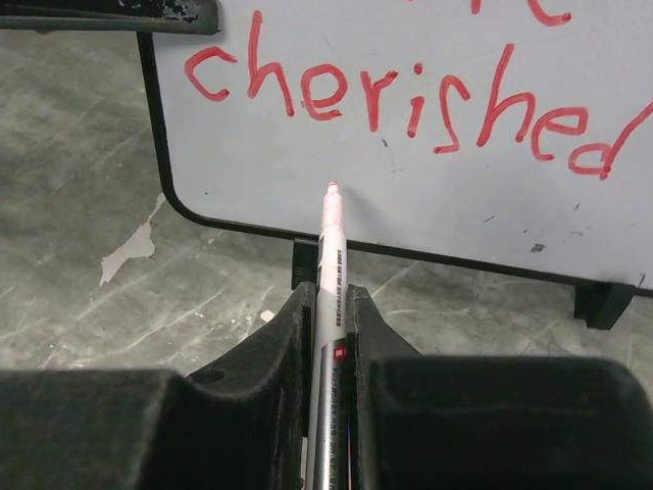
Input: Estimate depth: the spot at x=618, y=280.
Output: approx. 8 in
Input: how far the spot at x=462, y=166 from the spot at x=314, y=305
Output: approx. 4 in
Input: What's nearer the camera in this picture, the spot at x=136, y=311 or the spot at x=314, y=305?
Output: the spot at x=314, y=305
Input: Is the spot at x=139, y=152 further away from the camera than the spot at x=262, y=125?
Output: yes
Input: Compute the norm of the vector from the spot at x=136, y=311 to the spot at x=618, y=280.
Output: approx. 10 in
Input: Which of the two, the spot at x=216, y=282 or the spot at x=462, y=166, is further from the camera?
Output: the spot at x=216, y=282
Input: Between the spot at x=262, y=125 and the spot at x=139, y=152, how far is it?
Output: approx. 4 in
